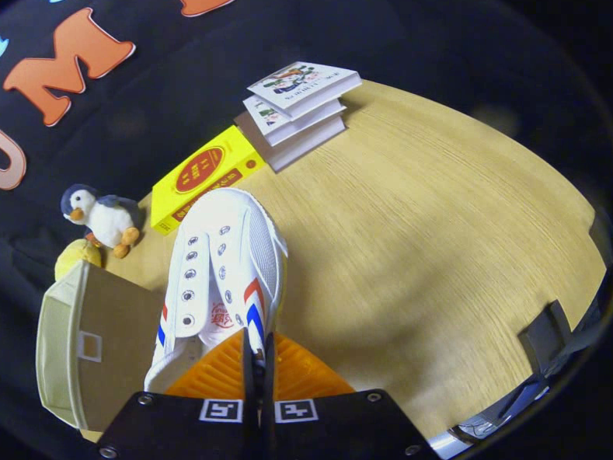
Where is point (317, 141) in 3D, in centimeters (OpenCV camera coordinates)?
(2.4, -17.5, 42.2)

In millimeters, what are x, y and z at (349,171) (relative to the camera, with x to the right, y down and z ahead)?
(66, -99, 367)

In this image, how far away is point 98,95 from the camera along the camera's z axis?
1.359 feet

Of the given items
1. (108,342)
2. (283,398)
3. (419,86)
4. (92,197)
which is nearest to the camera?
(283,398)

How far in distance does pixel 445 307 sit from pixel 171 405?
23.8cm

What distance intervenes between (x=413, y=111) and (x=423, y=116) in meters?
0.03

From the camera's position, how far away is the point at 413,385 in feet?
0.56

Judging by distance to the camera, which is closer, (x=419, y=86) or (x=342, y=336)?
(x=342, y=336)

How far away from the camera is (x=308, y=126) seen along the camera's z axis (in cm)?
39.9

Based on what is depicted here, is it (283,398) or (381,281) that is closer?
(283,398)

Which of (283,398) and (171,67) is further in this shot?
(171,67)

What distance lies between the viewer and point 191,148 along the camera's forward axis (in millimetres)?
655

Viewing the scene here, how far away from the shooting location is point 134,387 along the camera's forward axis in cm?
18.3

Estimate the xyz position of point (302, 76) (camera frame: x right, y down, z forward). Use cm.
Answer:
(0.8, -35.1, 42.6)

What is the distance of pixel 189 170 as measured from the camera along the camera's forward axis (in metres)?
0.49

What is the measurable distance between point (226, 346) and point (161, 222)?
1.333ft

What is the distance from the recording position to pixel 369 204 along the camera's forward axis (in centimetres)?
32.1

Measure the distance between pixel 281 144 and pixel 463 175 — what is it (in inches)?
11.35

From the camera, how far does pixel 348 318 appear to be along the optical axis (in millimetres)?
246

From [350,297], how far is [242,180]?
31.6cm

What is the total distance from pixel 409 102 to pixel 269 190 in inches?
13.20

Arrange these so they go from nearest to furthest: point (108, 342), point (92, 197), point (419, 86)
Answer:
point (108, 342)
point (92, 197)
point (419, 86)

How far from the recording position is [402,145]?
13.89 inches
